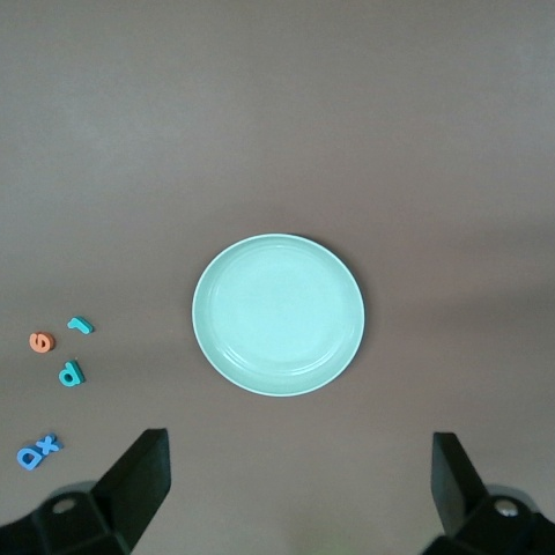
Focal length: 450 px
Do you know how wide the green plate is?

20.0 cm

